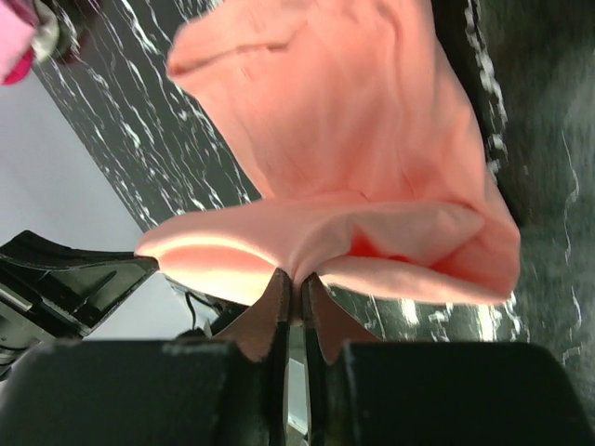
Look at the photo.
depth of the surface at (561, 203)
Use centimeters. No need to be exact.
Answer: 21 cm
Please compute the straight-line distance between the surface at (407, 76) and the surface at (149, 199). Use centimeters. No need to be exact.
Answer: 55 cm
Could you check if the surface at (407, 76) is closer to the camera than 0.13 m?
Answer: No
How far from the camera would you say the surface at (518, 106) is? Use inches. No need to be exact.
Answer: 8 in
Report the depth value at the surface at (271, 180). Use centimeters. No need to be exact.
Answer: 36 cm
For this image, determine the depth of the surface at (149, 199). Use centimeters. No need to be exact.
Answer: 65 cm
